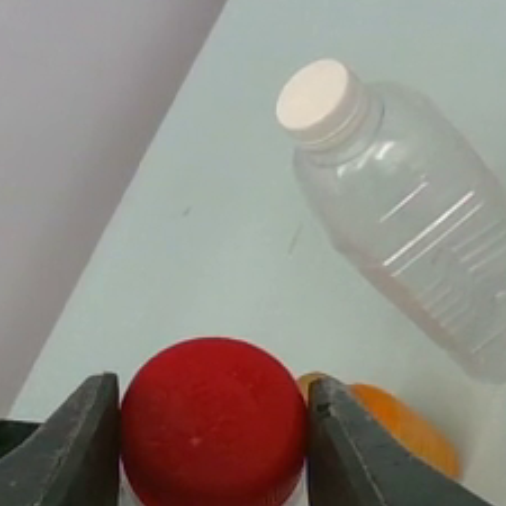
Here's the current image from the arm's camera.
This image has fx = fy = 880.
bigger irl out of the white cap @ [324, 102] and the large bottle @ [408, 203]: the large bottle
Pushing the red cap @ [214, 412] to the white cap @ [324, 102] moves it, in depth from the camera, farther
the depth move for the red cap @ [214, 412] to reach the large bottle, relative to the camera, is farther
compared to the red cap @ [214, 412], the large bottle is more to the right in this shot.
In the image, the large bottle is, relative to the white cap @ [324, 102], on the right.
Vertical direction of the red cap @ [214, 412] from the white cap @ [324, 102] in the frame: down
